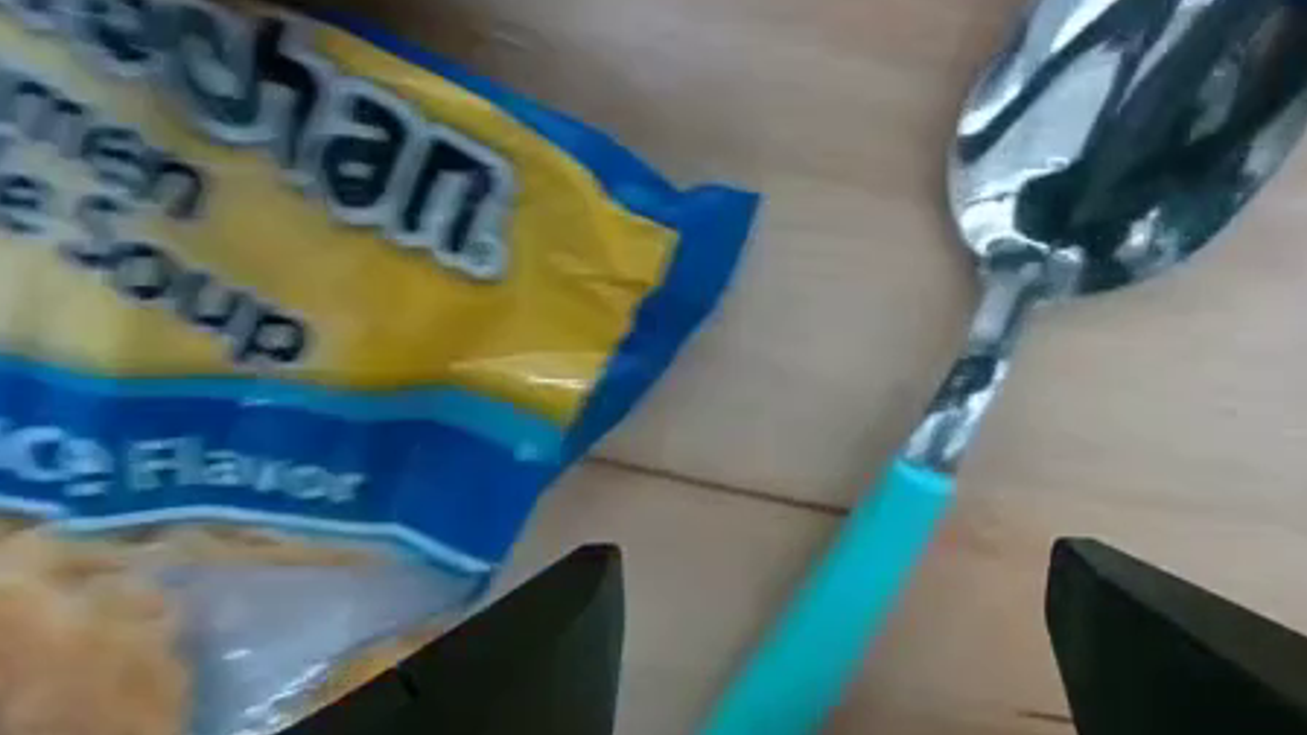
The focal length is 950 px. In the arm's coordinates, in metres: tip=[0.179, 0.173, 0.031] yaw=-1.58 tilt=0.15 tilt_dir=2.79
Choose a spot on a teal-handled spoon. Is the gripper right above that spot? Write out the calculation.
Teal-handled spoon: at (844, 599)
Spot straight below the gripper: (849, 422)
Error right in the picture ≈ 0.000 m
Error up in the picture ≈ -0.026 m
Picture right, in the arm's axes = (cos(yaw), sin(yaw)) = (cos(-1.58), sin(-1.58)) = (-0.009, -1.000)
Picture up, in the arm's axes = (-sin(yaw), cos(yaw)) = (1.000, -0.009)
Move = error right × picture right + error up × picture up = 0.000 × (-0.009, -1.000) + (-0.026) × (1.000, -0.009) = (-0.026, 0.000) m
Goal = tip + move = (0.179, 0.173) + (-0.026, 0.000) = (0.153, 0.173) m
Length of the move = √((-0.026)² + 0.000²) = 0.026 m
Lined up (within 0.02 m)? 0.026 ≥ 0.02, so no
